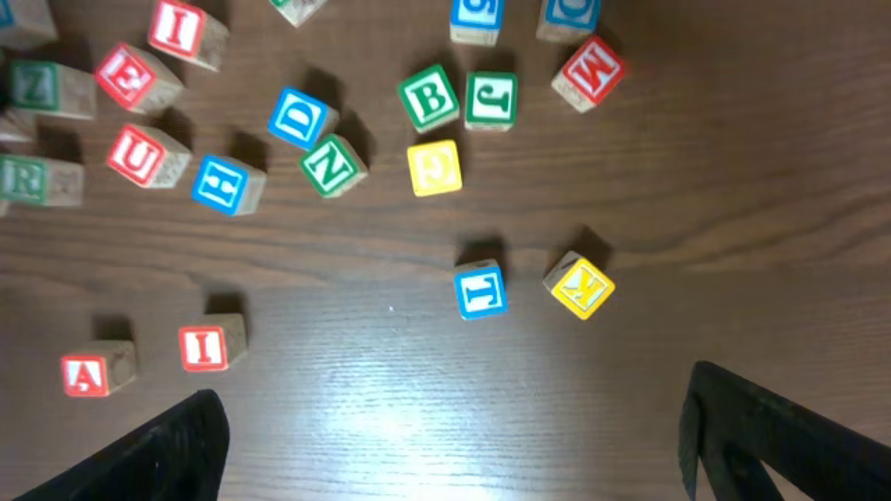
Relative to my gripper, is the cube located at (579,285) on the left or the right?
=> right
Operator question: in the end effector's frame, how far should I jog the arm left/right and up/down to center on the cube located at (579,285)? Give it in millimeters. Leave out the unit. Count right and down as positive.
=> [87, 70]
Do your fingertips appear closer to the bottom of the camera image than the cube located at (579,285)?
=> yes
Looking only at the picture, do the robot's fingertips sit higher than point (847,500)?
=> yes
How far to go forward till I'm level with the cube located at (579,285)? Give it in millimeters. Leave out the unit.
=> 181
